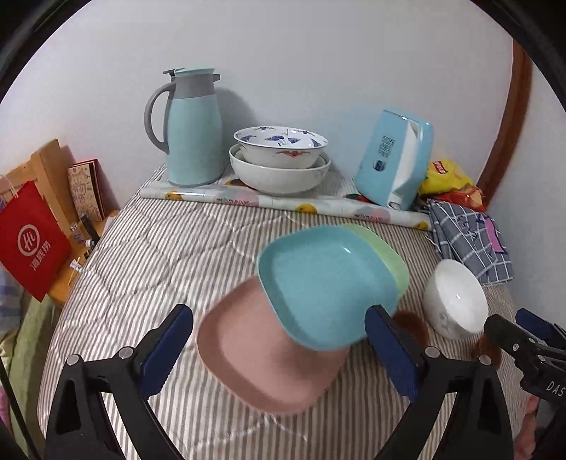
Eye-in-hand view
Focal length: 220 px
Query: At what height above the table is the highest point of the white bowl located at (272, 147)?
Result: 110mm.
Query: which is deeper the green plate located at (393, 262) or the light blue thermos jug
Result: The light blue thermos jug.
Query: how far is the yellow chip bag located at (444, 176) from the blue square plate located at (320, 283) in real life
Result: 448mm.
